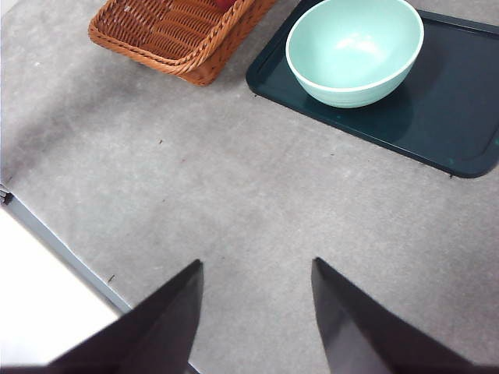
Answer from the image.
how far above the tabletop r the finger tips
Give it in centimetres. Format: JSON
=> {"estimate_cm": 18.3}
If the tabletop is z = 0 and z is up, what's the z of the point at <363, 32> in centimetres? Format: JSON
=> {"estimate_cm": 2.4}
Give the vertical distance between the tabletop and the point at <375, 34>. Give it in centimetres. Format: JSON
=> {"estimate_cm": 2.4}
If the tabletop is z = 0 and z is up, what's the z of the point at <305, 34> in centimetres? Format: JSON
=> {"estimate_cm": 4.8}
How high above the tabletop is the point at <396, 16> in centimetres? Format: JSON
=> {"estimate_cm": 4.7}
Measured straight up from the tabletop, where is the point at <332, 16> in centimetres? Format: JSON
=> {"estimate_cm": 4.4}
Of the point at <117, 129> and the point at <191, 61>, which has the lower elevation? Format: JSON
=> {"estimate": "point at <117, 129>"}
